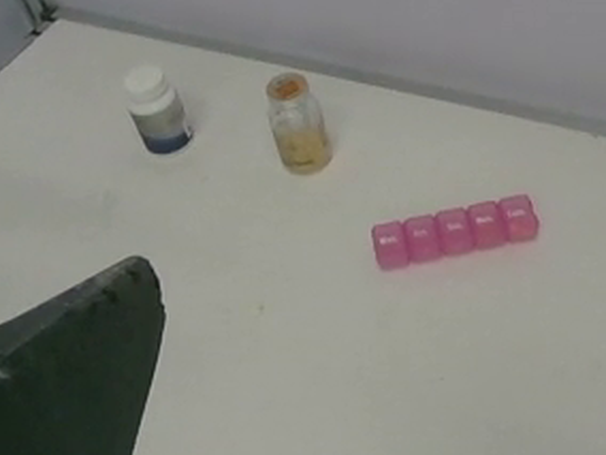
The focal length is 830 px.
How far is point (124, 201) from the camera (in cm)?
82.0
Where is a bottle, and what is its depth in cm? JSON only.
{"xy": [293, 112], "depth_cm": 77.2}
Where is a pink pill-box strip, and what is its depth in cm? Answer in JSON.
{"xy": [487, 225], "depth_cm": 71.8}
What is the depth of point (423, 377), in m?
0.647
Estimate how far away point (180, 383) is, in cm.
66.8
